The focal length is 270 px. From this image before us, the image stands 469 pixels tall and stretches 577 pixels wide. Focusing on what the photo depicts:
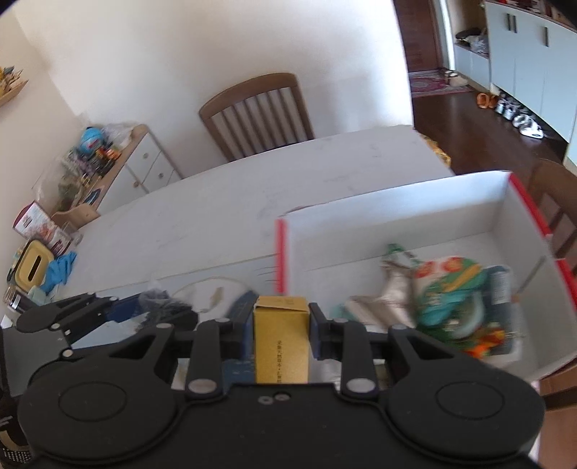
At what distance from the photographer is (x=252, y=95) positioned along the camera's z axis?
3.287 ft

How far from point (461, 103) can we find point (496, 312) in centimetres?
239.7

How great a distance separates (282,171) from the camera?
1.716ft

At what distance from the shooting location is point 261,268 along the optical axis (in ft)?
1.301

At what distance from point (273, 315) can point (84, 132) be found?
1.472 m

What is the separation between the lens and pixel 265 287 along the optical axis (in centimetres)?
37.4

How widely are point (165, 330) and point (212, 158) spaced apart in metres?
1.381

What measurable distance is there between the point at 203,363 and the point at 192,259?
1.371 ft

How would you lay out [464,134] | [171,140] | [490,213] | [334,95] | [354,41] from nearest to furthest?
1. [490,213]
2. [354,41]
3. [334,95]
4. [171,140]
5. [464,134]

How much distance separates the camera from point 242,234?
45.5 cm

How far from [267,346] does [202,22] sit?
121.1cm

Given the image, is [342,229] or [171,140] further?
[171,140]

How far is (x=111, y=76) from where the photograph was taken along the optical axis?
2.916ft

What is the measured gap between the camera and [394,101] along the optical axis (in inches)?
42.66

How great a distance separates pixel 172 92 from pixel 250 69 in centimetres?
37.5

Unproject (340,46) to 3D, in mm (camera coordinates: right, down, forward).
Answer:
(242, -848, 889)

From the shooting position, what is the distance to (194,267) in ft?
1.461

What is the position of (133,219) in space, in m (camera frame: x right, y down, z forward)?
(-0.404, -0.073, 0.640)

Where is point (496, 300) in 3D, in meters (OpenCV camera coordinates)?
(0.206, 0.052, 0.196)

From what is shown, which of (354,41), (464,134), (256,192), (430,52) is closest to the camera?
(256,192)

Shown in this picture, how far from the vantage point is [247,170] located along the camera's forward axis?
0.570 meters

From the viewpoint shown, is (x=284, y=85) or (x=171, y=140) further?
(x=171, y=140)

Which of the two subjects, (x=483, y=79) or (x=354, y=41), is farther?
(x=483, y=79)
